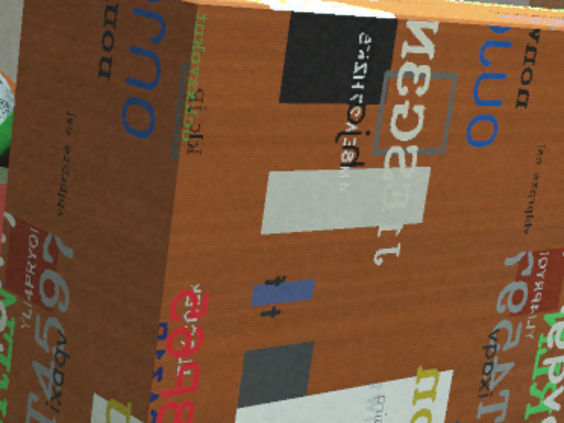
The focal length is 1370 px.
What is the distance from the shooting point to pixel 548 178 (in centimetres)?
32.3

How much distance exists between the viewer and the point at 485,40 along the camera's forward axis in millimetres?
296

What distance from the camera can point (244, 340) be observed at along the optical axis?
270 millimetres

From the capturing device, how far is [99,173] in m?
0.27

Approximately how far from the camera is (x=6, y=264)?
0.963 feet

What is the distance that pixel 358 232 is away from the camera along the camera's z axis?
28.4 centimetres
